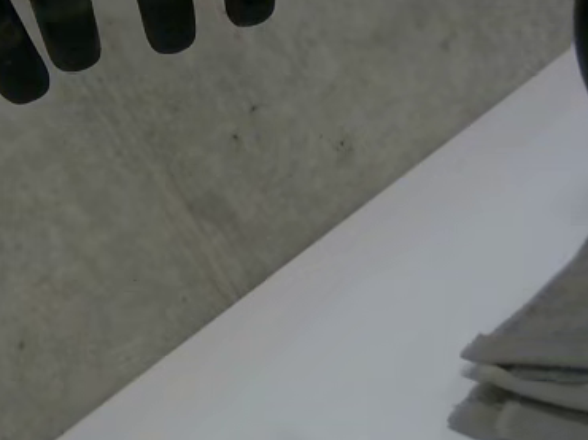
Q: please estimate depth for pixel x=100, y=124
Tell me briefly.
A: It's roughly 0.632 m from the lens.
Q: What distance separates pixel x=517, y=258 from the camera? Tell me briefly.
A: The camera is 0.468 m from pixel x=517, y=258.
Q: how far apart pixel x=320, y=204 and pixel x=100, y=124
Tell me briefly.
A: They're about 0.264 m apart.
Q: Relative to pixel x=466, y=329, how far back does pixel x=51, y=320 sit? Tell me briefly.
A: Approximately 0.198 m.
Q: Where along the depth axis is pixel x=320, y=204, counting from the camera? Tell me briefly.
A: Close to 0.742 m.
